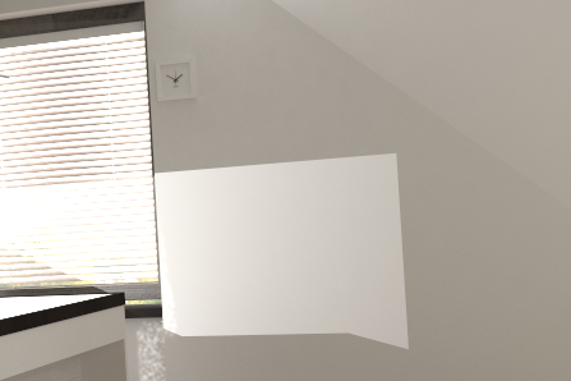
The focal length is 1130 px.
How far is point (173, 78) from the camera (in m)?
5.127
